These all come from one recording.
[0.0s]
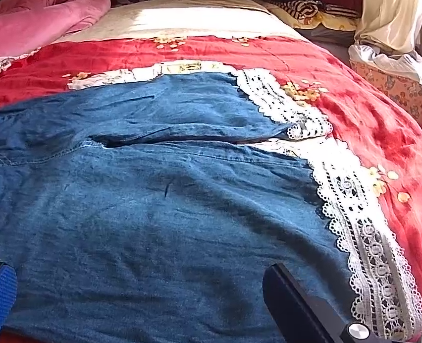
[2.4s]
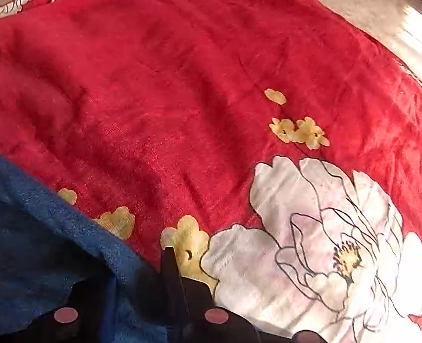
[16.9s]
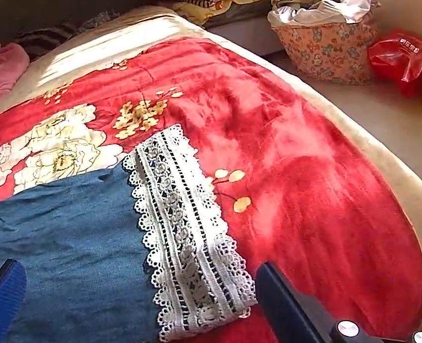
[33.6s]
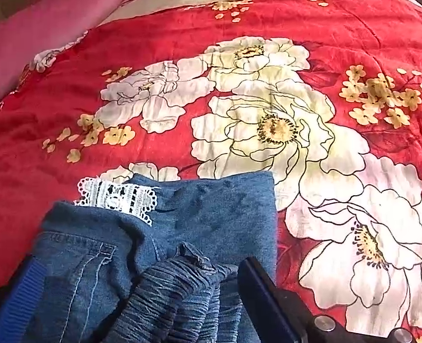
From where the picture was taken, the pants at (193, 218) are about 8.6 inches away.
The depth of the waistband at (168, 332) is 5.7 inches.
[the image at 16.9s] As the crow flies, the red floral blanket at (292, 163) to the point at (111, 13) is 78.6 inches.
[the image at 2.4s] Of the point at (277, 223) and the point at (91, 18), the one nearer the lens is the point at (277, 223).
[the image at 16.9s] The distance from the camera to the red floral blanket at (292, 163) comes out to 11.0 inches.
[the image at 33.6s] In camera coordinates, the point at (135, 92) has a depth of 15.1 inches.
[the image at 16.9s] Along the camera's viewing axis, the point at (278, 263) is 8.3 inches out.
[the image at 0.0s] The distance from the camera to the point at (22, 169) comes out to 10.9 inches.
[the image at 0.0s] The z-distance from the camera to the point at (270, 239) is 9.3 inches.
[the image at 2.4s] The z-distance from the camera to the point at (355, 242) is 6.5 inches.
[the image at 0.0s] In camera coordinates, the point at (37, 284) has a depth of 7.4 inches.
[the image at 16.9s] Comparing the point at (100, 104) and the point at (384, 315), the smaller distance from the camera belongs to the point at (384, 315).
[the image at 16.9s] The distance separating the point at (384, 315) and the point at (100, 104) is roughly 20.0 inches.
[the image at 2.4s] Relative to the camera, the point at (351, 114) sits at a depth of 9.5 inches.
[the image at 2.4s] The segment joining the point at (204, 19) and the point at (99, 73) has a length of 5.8 inches.
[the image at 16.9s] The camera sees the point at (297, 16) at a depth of 50.6 inches.
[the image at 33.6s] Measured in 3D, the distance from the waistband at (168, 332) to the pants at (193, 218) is 3.5 inches.
